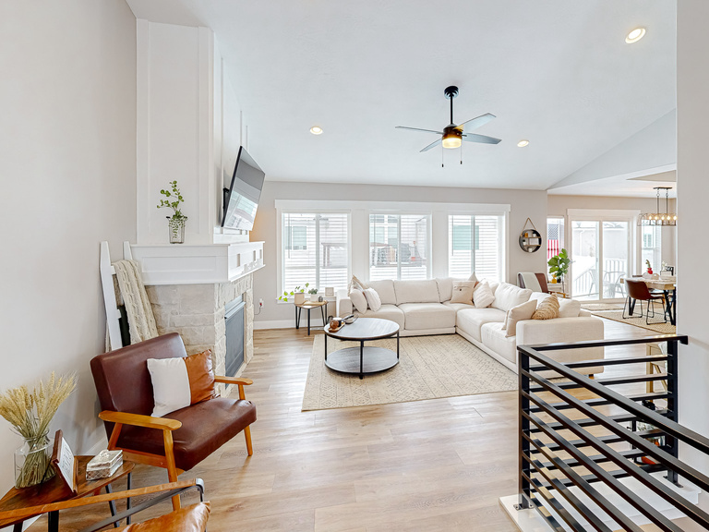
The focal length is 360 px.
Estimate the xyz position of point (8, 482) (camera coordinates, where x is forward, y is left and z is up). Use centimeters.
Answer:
(191, 163, -103)

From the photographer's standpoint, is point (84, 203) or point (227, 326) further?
point (227, 326)

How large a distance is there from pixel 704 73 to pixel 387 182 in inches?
194

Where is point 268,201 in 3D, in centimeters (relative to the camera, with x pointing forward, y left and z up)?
(616, 137, 106)

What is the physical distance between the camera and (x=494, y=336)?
414 centimetres

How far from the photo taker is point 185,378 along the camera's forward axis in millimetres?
2380

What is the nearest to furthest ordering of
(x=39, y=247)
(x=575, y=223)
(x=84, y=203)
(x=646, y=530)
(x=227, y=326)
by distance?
(x=646, y=530)
(x=39, y=247)
(x=84, y=203)
(x=227, y=326)
(x=575, y=223)

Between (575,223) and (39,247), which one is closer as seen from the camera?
(39,247)

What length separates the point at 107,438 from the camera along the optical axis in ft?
8.58

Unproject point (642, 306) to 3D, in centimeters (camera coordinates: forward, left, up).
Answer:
(678, -589, -82)

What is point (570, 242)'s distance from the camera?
7.56 meters

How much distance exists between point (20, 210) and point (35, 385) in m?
0.89

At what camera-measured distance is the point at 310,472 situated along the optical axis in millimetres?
2249

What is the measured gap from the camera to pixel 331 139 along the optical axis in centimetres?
481

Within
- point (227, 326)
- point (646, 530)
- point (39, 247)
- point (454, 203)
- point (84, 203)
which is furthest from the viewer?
point (454, 203)

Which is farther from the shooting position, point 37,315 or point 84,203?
point 84,203

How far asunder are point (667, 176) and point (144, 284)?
7.24 meters

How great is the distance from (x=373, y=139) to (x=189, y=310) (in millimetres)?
3103

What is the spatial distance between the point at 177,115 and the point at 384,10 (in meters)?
1.83

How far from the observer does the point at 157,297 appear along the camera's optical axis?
3.00 meters

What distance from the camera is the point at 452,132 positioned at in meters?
3.37

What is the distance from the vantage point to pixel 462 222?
663 centimetres

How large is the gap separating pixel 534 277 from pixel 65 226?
21.6ft
